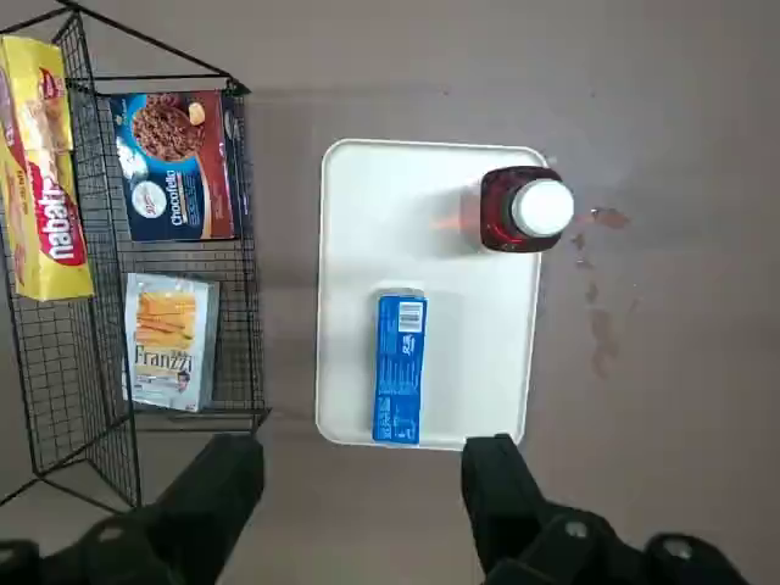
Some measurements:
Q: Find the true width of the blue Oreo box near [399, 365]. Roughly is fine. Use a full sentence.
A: A gripper closing on the blue Oreo box near [399, 365] needs an opening of about 5 cm.
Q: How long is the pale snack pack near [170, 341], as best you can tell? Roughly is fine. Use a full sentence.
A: In the real world, the longest dimension of the pale snack pack near [170, 341] is about 16 cm.
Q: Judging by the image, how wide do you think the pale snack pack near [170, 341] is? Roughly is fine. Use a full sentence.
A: The pale snack pack near [170, 341] has a width of 10 cm.
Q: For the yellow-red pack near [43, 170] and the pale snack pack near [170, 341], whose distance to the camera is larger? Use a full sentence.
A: Measured from the camera, the farther of the yellow-red pack near [43, 170] and the pale snack pack near [170, 341] is the pale snack pack.
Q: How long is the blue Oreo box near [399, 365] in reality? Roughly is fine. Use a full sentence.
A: The object referred to as the blue Oreo box near [399, 365] is roughly 18 cm long.
